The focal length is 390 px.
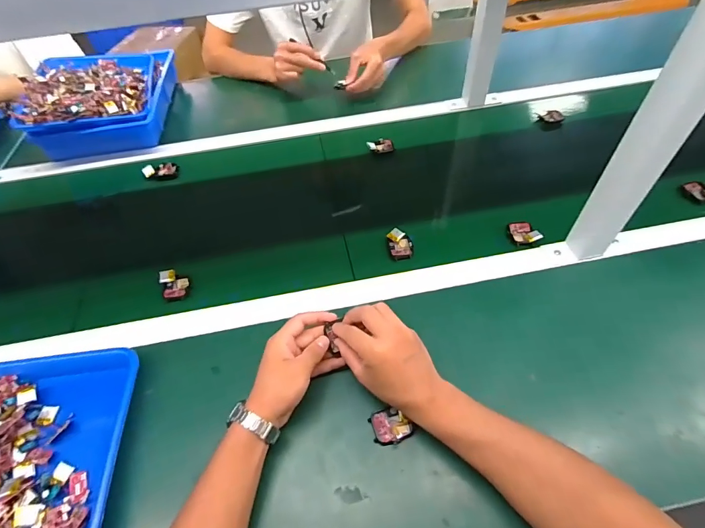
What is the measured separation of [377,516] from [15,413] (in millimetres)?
428

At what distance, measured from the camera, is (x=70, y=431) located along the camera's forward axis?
0.446m

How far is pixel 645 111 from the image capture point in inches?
16.11

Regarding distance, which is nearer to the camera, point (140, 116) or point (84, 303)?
point (140, 116)

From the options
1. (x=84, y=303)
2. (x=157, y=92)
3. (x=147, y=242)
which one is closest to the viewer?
(x=157, y=92)

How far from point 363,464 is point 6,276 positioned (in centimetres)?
85.4

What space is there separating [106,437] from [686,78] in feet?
2.303

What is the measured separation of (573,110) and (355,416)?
2.471ft

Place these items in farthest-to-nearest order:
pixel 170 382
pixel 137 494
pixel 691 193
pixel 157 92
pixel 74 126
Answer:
pixel 157 92 → pixel 74 126 → pixel 691 193 → pixel 170 382 → pixel 137 494

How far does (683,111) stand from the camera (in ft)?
1.255

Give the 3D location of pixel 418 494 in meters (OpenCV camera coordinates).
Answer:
(0.069, 0.239, 0.399)

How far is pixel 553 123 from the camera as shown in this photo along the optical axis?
777 mm

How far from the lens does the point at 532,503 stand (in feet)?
1.131

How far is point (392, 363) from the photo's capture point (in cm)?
38.9

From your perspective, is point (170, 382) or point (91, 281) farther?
point (91, 281)

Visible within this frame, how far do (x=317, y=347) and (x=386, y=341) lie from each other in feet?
0.322

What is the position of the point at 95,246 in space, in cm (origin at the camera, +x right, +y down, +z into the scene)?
(-67.1, -4.6, 100.8)

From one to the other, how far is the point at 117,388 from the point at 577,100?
3.063ft

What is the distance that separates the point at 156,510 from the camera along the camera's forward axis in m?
0.443

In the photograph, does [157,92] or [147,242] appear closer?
[157,92]

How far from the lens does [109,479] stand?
40.0 cm

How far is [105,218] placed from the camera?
40.23 inches

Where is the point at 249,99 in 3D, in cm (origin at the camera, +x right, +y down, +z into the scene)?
(-24.6, -39.5, 92.6)
